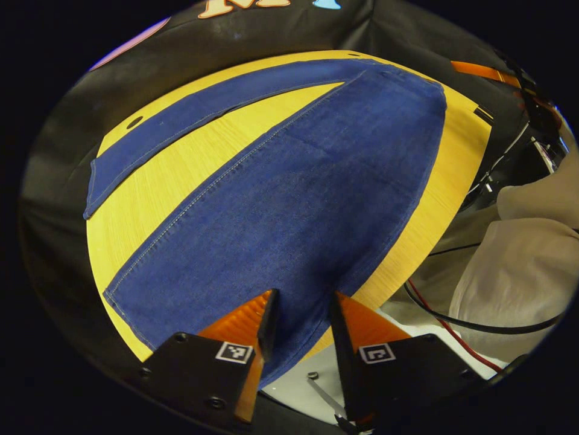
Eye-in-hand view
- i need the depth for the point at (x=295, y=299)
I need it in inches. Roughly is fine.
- ~5in
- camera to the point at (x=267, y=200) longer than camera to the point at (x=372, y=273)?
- yep
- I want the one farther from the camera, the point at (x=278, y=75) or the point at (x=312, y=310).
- the point at (x=278, y=75)
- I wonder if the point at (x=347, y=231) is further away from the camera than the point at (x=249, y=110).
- nope
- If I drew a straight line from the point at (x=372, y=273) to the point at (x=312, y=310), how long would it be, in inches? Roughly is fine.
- ~2in
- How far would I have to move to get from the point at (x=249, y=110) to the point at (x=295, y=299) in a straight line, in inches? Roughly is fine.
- ~11in
